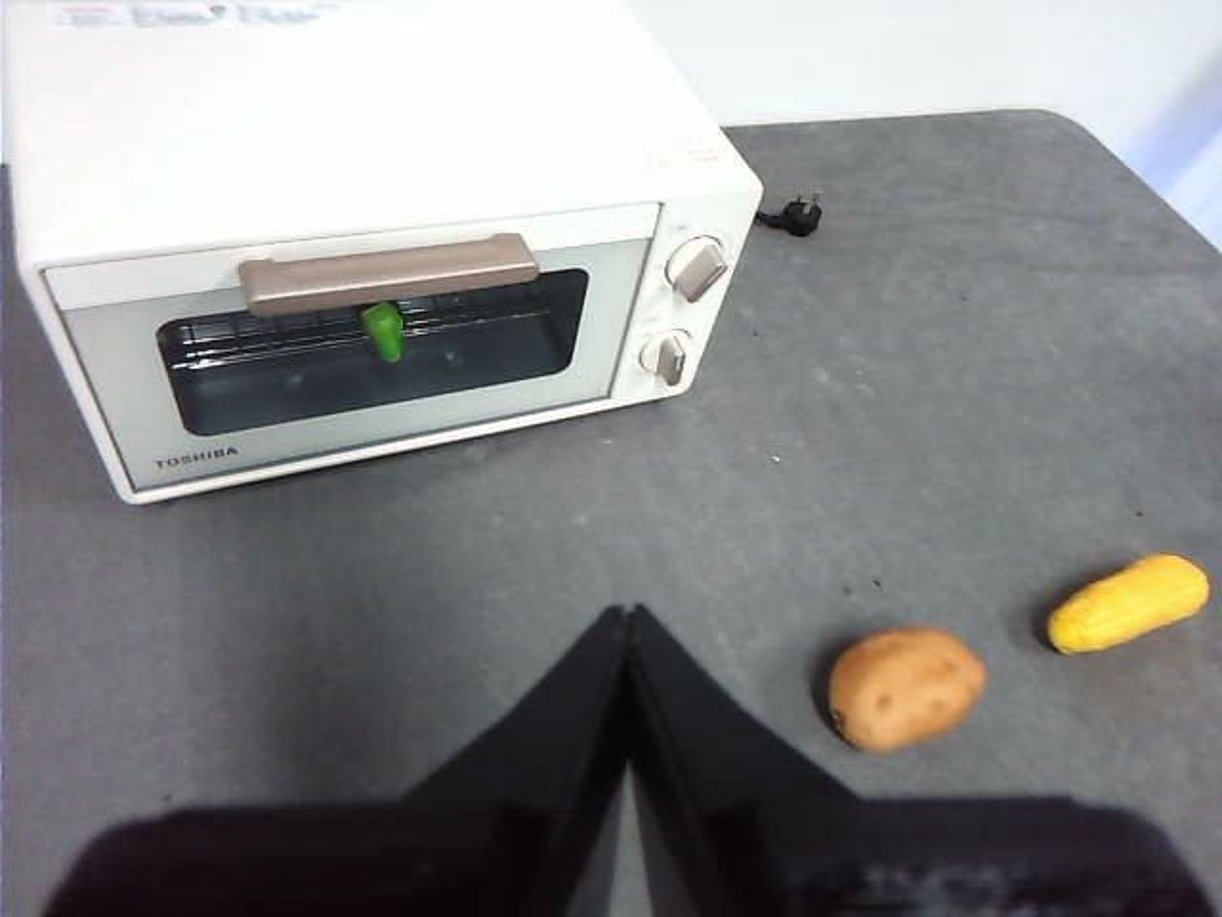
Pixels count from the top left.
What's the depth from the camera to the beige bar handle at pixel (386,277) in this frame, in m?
0.399 m

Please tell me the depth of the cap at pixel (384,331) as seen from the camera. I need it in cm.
47.5 cm

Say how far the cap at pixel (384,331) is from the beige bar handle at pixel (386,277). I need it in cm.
8.0 cm

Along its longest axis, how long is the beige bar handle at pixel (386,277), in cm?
13.2 cm

